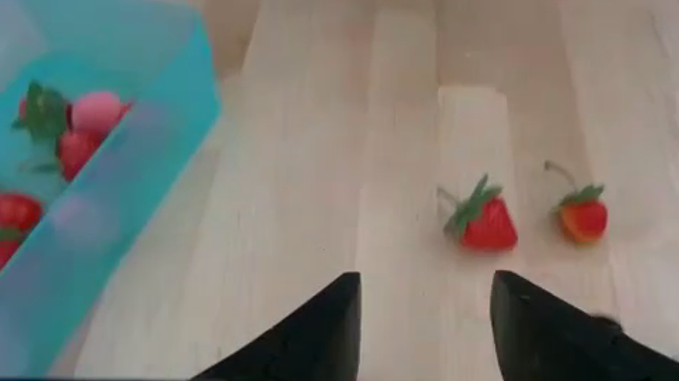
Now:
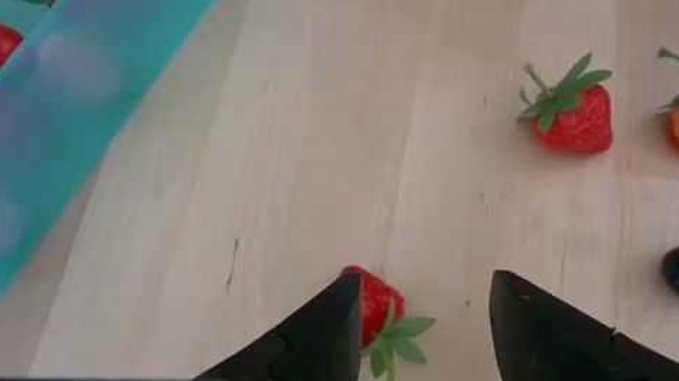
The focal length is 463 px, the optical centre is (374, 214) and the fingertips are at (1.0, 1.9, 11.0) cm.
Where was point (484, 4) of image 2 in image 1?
[407, 141]
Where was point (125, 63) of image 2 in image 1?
[124, 214]
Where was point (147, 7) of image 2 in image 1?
[142, 169]
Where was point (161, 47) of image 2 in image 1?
[152, 197]
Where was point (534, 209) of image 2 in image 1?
[465, 300]
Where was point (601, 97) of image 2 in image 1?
[499, 207]
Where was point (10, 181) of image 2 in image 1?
[26, 324]
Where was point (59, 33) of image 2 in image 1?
[75, 200]
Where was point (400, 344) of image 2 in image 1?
out of view
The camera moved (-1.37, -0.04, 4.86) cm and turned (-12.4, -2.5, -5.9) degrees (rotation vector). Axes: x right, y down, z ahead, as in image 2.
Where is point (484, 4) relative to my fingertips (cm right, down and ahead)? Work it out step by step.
Same point in image 1: (407, 141)
Lens distortion: small
Without the rotation = (407, 141) rotated by (12.4, 2.5, 5.9) degrees = (443, 38)
Shift in x = 443 - 484 = -41 px
Pixels from centre = 443 - 374 = 69 px
Depth = (focal length * move right - pixels from centre * move ahead) / shift = (463 * (-1.37) - 69 * 4.86) / (-41) = (-634.31 - 335.34) / (-41) = -969.65 / (-41) = 23.6 cm
Right of the camera = (x - centre x) * depth / focal length = (484 - 374) * 23.6 / 463 = 5.6 cm
Down from the camera = (y - centre y) * depth / focal length = (4 - 214) * 23.6 / 463 = -10.7 cm
Offset = (right, down, depth) - fingertips = (5.6, -10.7, 23.6) - (1.0, 1.9, 11.0) = (4.6, -12.6, 12.6) cm
Between the fingers? no
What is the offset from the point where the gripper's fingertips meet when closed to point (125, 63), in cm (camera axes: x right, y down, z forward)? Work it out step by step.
Same point in image 1: (124, 214)
Lens distortion: small, but the parallax is too slight for a reliable depth
Estimated depth: about 20.6 cm
Right of the camera = (x - centre x) * depth / focal length = (125 - 374) * 20.6 / 463 = -11.1 cm
Down from the camera = (y - centre y) * depth / focal length = (63 - 214) * 20.6 / 463 = -6.7 cm
Offset = (right, down, depth) - fingertips = (-11.1, -6.7, 20.6) - (1.0, 1.9, 11.0) = (-12.1, -8.6, 9.6) cm
Between the fingers? no
